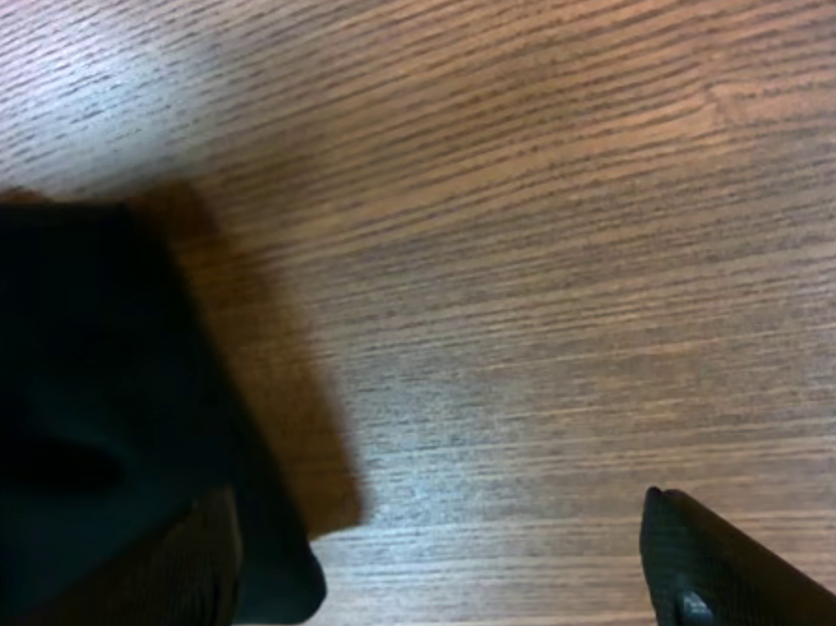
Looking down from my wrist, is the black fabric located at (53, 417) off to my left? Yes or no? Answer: Yes.
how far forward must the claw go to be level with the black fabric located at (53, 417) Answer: 2 inches in the pointing direction.
